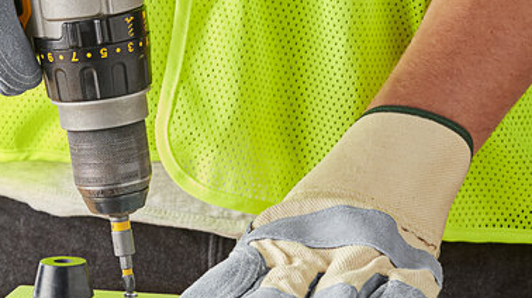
Measured from the camera, the drill bit at pixel (124,250) is 101.0 centimetres away.
The glove cuff at pixel (391,172) and the drill bit at pixel (124,250) are 15.0 centimetres apart.
Relative to the camera, pixel (37,134) sits at a depth of 110.5 centimetres.
The glove cuff at pixel (391,172) sits 98.3 centimetres from the camera.
